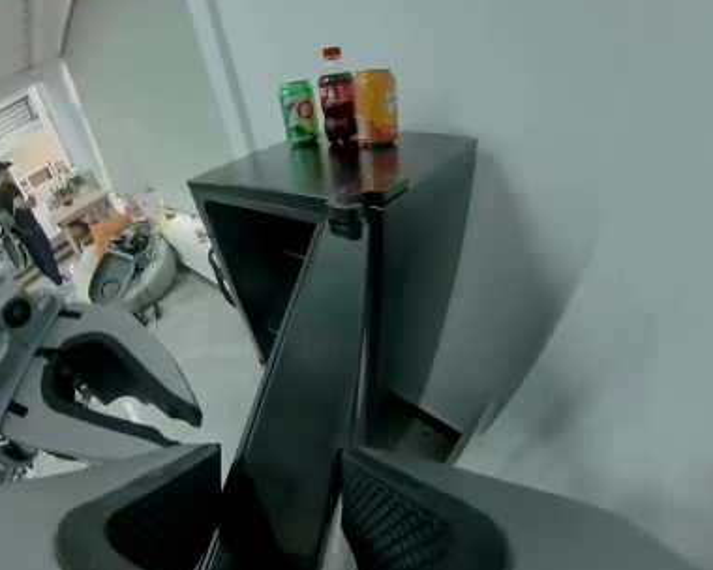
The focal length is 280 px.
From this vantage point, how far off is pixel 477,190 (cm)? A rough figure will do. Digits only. 54
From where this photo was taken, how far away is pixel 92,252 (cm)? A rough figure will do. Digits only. 178
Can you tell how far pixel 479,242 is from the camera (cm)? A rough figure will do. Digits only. 60
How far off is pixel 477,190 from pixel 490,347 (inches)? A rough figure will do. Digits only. 16
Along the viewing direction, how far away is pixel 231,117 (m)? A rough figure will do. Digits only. 0.80
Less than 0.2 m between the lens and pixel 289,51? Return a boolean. false
